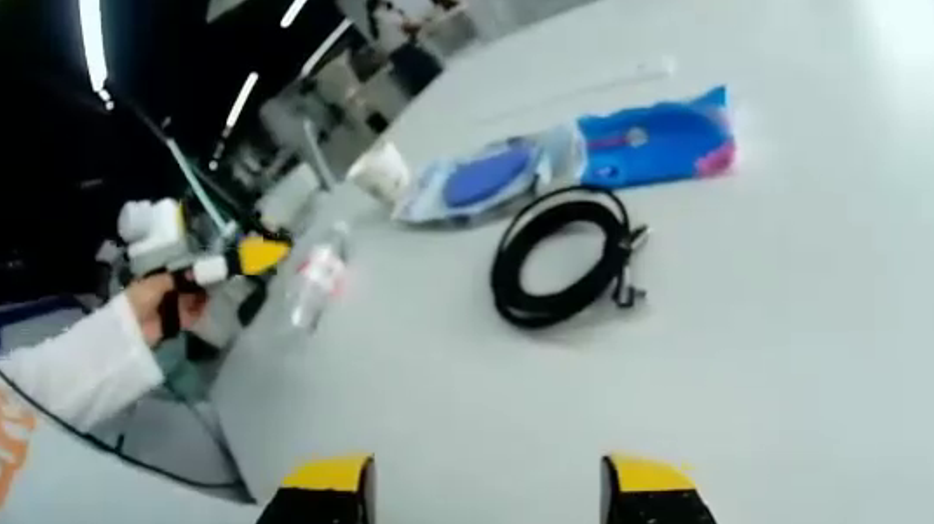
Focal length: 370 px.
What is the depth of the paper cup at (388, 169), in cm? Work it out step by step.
Actual span ≈ 6.3 cm
Endpoints: (366, 192), (402, 156)
Span in the image = √((402 − 366)² + (192 − 156)²) = 51 px
Distance from the camera = focal length × actual span ÷ span in the image = 370 × 6.3 ÷ 51 = 45.7 cm
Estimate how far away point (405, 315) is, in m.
0.319
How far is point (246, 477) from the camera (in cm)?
32.3
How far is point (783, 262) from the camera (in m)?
0.148
